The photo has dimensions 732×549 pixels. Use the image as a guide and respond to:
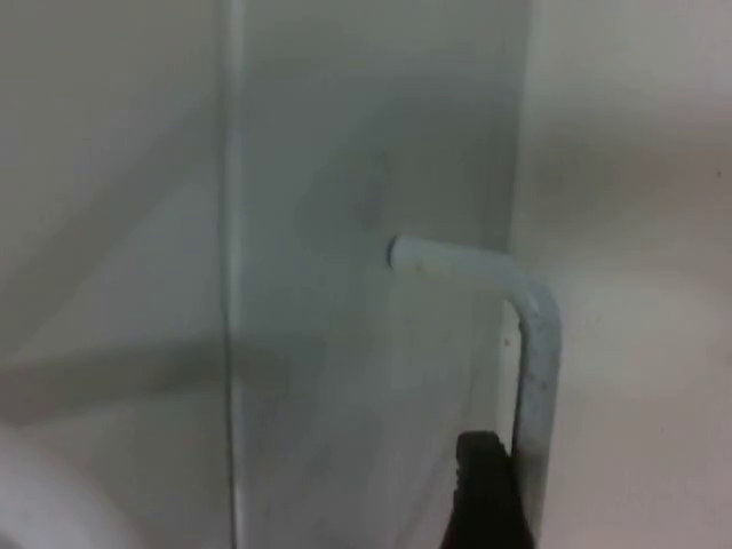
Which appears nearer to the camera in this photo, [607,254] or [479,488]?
[479,488]

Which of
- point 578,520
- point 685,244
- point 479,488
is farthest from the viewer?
point 578,520

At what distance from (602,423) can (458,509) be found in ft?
0.29

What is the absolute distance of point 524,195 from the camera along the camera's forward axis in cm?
16.5

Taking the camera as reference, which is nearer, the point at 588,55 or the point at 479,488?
the point at 479,488

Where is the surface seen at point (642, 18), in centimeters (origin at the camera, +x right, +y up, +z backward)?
(5.6, 5.5, -14.5)

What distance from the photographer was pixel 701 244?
0.15m

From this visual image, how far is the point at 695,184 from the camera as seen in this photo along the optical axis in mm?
145

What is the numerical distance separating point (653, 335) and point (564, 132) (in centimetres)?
4.9

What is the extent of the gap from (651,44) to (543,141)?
0.03m

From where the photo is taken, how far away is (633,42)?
14.7cm

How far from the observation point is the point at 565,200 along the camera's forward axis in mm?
161

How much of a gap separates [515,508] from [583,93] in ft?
0.33

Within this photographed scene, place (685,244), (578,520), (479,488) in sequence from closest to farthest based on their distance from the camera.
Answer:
1. (479,488)
2. (685,244)
3. (578,520)

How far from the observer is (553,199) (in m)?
0.16

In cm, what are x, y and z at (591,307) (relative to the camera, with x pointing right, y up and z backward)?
(5.1, -0.5, -16.2)

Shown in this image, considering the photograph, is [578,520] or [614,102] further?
[578,520]

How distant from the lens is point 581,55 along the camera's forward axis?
153 mm

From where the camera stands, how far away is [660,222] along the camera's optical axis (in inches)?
5.91

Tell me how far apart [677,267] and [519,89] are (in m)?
0.05

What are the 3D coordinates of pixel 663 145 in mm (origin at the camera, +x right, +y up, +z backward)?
(61, 29, -147)

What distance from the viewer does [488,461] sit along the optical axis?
0.340 feet
